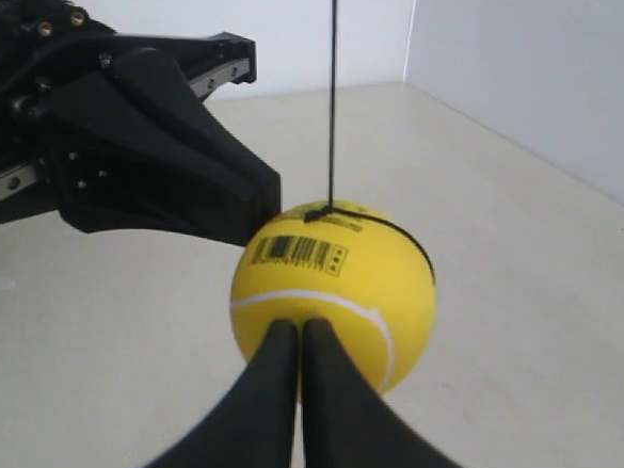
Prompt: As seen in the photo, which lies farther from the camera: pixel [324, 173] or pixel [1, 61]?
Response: pixel [324, 173]

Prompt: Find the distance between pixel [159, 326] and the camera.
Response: 15.1 inches

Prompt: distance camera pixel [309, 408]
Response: 3.5 inches

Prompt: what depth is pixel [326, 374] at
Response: 3.6 inches

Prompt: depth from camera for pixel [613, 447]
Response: 12.3 inches

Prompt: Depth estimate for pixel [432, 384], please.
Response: 13.7 inches

